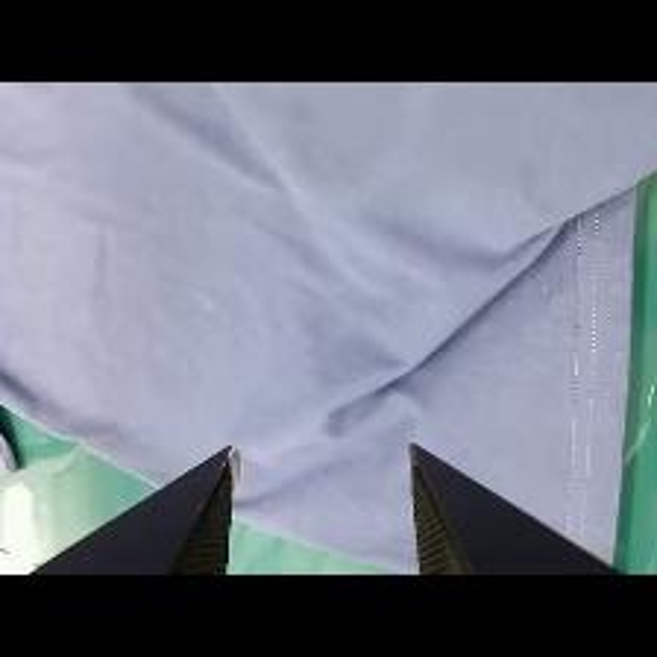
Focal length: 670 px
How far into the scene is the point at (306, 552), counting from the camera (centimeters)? It's roughly 36.8 cm from the lens.
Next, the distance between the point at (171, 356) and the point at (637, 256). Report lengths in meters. I'd say 0.233 m.
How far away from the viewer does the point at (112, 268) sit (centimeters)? Looks like 37.6 cm.
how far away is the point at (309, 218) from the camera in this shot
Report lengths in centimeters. Somewhere near 31.3 cm.
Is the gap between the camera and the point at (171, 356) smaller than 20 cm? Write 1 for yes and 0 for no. 0
